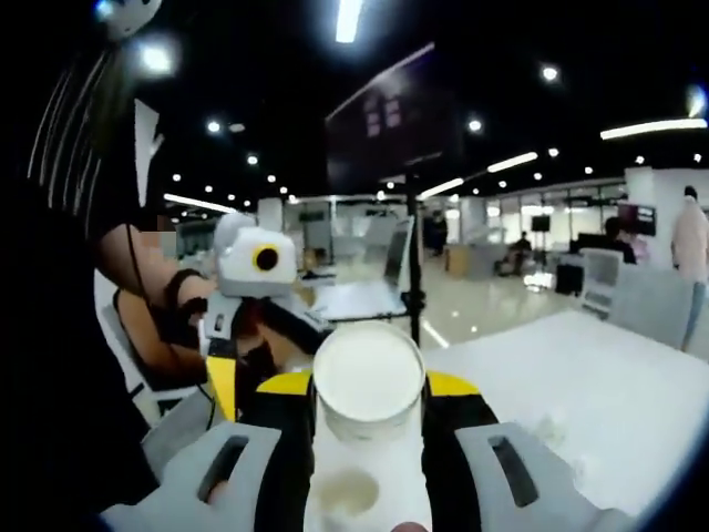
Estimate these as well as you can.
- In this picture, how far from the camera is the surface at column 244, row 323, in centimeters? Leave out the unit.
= 22.5
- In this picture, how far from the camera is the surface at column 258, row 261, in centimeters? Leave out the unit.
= 19.8
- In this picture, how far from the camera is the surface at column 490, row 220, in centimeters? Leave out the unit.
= 486.2
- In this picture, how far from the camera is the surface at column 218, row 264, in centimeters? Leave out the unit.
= 18.9
